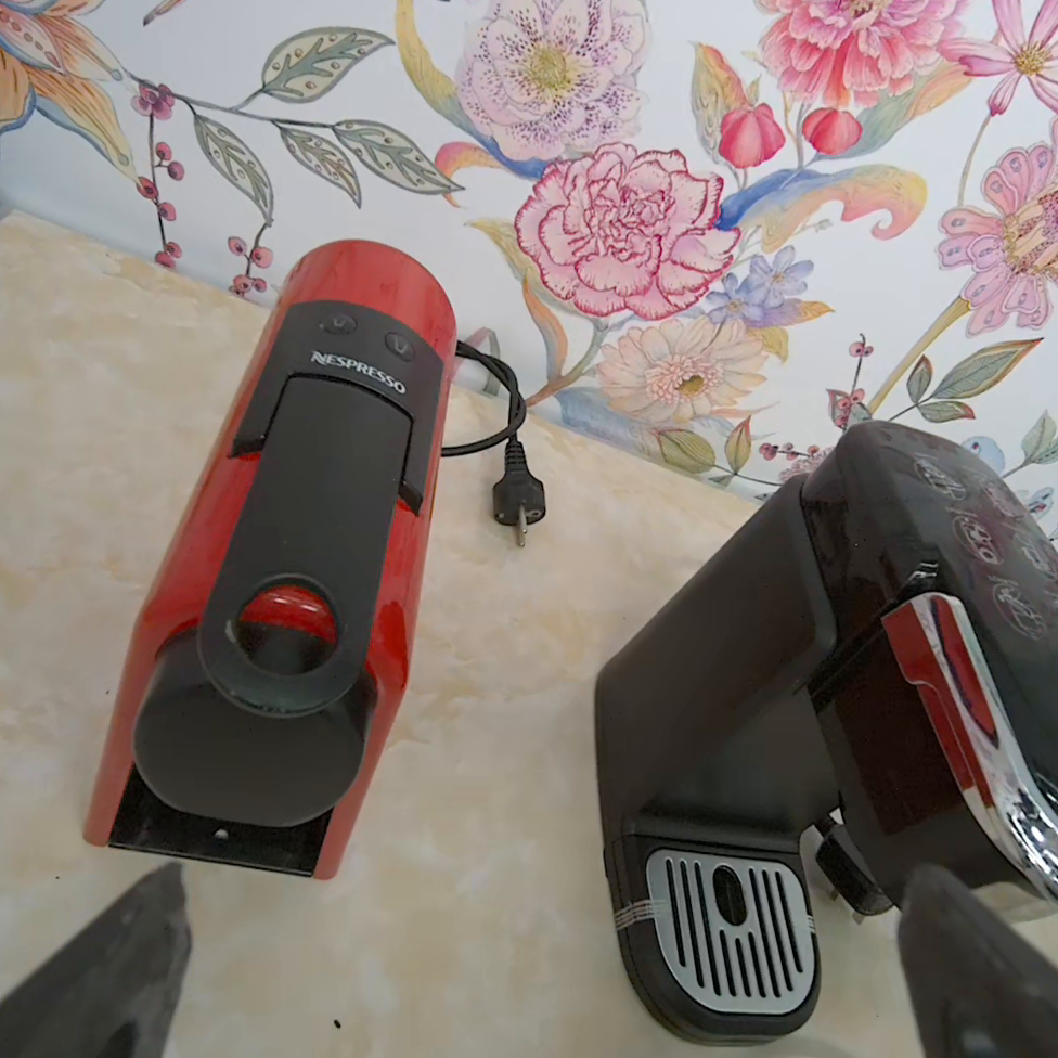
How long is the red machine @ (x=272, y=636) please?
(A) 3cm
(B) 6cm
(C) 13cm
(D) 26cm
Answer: D
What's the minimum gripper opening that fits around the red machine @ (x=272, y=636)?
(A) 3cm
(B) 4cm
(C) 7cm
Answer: C
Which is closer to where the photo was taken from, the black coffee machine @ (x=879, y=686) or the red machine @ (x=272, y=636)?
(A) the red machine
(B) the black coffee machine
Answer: A
